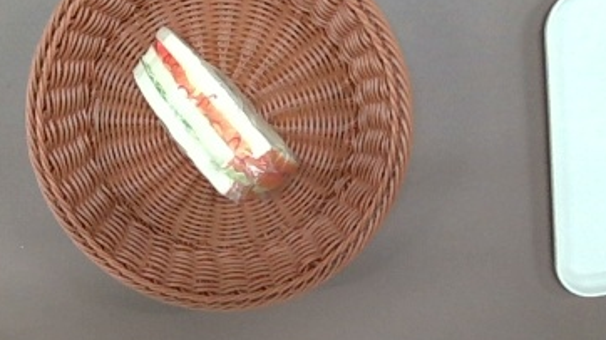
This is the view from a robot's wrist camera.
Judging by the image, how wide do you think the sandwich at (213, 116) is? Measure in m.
about 0.06 meters
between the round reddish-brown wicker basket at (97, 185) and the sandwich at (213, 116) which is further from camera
the round reddish-brown wicker basket
